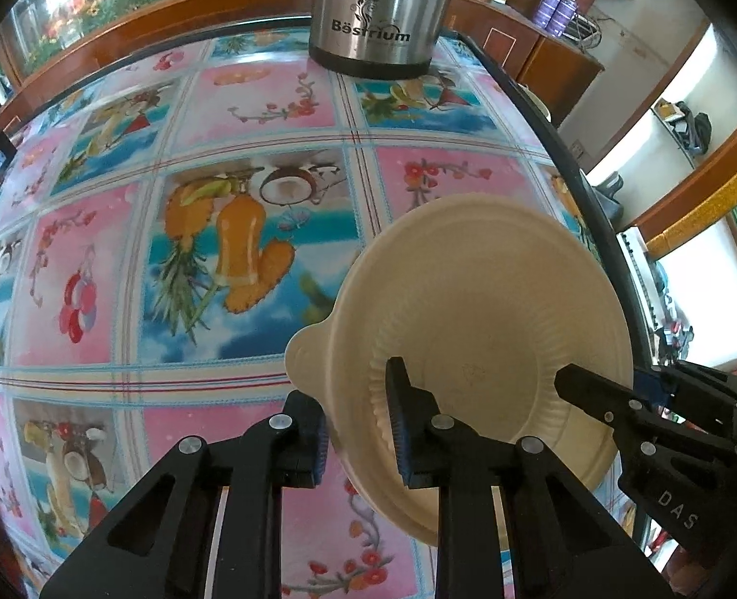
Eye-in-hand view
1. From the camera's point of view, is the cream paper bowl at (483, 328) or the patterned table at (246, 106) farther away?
patterned table
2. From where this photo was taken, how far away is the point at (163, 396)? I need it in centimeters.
11.5
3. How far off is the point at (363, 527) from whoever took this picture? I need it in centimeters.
11.1
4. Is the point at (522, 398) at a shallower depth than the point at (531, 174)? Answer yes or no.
yes
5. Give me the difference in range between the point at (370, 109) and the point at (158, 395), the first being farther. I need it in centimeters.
8.3
